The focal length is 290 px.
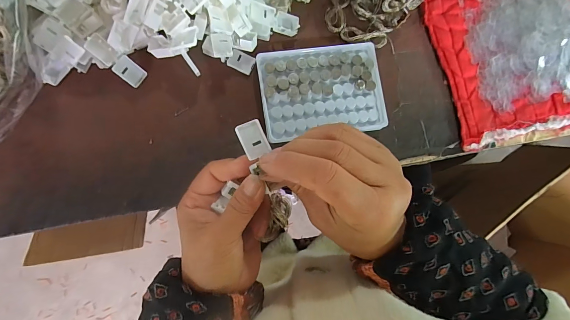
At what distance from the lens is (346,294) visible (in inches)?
9.15

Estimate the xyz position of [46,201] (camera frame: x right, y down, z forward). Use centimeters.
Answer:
(-23.2, 4.1, 28.6)

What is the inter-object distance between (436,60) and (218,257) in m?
0.33

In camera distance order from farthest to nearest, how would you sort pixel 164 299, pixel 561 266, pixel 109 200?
pixel 561 266 > pixel 109 200 > pixel 164 299

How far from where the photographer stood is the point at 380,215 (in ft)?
0.58

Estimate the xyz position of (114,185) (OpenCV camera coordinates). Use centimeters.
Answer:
(-17.1, 2.5, 29.5)

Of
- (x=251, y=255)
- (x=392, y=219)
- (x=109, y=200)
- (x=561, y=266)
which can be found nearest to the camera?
(x=392, y=219)

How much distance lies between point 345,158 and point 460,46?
0.28 meters

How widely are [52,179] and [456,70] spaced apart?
0.45 meters

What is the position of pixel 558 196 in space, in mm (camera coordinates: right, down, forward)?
(721, 96, 777)

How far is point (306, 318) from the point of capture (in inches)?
8.68

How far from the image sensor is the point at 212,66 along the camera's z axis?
1.023 feet

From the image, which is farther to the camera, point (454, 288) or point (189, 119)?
point (189, 119)

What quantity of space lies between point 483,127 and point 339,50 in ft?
0.64

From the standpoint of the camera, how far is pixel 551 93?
1.190 ft

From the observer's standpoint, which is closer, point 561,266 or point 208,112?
point 208,112

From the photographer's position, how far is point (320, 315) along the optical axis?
220 millimetres

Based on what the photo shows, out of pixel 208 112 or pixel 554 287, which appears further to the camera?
pixel 554 287

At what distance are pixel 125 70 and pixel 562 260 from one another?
1.18 meters

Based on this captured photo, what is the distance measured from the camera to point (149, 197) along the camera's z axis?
29.5 cm

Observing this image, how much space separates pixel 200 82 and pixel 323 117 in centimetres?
13.5

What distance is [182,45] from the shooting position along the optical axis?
0.909 feet

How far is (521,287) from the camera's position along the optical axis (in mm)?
256
